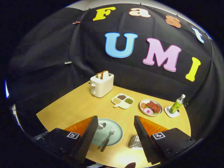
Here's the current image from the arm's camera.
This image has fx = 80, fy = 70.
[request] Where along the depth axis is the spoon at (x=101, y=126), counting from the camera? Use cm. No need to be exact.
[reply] approx. 35 centimeters
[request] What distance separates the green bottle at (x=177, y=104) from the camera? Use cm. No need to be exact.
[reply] approx. 37 centimeters
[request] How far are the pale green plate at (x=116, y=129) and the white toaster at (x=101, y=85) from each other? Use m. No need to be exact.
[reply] approx. 0.36 meters
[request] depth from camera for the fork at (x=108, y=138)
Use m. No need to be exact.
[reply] approx. 0.28 meters
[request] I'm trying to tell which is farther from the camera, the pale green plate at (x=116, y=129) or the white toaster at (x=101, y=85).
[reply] the white toaster
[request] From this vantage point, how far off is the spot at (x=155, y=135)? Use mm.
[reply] approx. 57 millimeters
